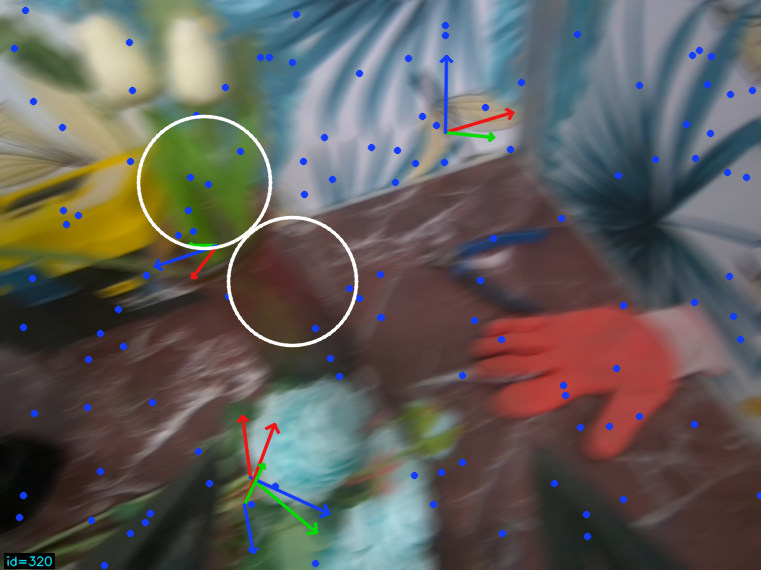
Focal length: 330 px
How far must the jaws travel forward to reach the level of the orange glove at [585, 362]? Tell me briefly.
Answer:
Around 18.9 cm forward.
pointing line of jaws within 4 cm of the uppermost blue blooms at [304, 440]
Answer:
Nope.
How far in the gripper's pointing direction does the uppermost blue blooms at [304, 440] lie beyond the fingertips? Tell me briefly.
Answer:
Estimated 7.8 cm.
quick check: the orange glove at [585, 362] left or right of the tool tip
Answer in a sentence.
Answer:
It's right for the orange glove at [585, 362].
